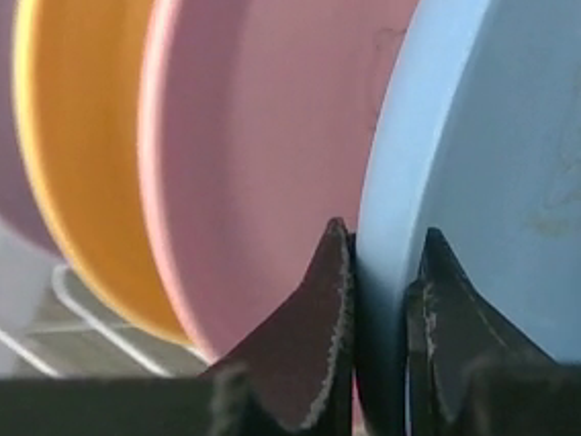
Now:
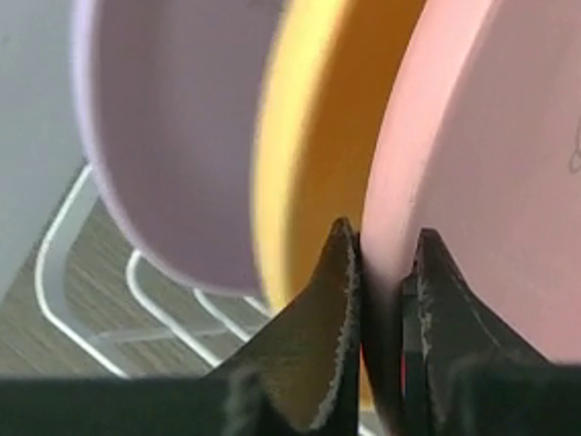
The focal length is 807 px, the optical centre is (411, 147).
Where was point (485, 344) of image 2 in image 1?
on the gripper
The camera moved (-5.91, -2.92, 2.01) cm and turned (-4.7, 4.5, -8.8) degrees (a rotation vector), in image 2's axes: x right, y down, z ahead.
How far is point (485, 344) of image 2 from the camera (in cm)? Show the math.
Same point in image 1: it moves with the camera, so can't triangulate
Depth by eye: about 8.9 cm
